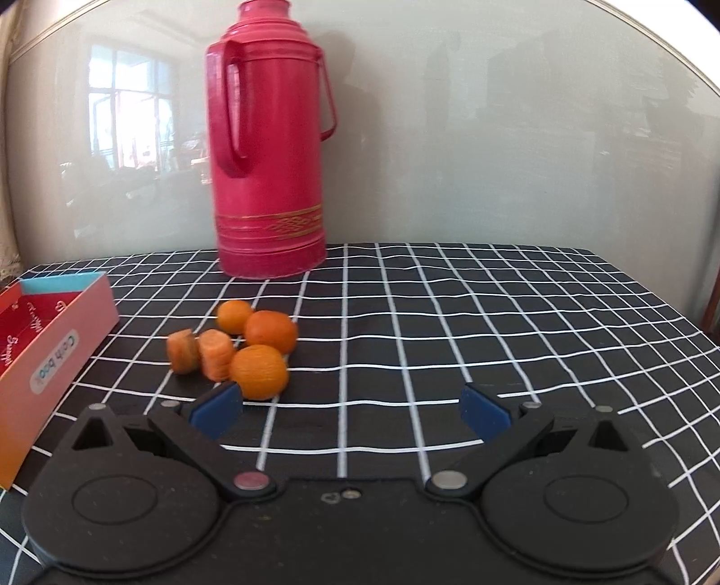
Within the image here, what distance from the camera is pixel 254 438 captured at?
0.182 meters

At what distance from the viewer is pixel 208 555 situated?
3.6cm

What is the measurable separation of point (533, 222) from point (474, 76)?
0.261 metres

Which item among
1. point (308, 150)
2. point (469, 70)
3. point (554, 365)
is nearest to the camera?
point (554, 365)

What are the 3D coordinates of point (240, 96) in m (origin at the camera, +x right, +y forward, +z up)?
(-0.114, 0.281, 0.214)

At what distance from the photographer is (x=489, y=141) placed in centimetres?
44.4

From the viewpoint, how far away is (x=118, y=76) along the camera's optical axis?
14.37 inches

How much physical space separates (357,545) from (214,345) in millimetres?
208

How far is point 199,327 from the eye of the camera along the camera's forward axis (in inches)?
11.42

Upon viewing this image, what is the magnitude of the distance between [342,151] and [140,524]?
0.489m

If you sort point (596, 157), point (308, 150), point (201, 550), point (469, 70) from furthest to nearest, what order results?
point (596, 157), point (469, 70), point (308, 150), point (201, 550)

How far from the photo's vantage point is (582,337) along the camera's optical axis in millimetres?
267

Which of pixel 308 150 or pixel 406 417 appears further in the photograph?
pixel 308 150

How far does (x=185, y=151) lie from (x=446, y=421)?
1.680 ft

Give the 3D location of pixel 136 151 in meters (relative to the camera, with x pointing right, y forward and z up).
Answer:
(-0.359, 0.432, 0.257)

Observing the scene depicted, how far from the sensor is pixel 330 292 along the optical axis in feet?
1.145

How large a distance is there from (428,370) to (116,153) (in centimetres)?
58.6

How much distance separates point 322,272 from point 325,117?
0.694 ft

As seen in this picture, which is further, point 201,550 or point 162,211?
point 162,211

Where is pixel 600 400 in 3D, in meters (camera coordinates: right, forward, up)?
(0.186, 0.192, -0.071)

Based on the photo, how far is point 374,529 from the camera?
0.045 meters

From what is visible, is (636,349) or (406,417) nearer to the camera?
(406,417)

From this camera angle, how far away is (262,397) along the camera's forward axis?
20.3 centimetres
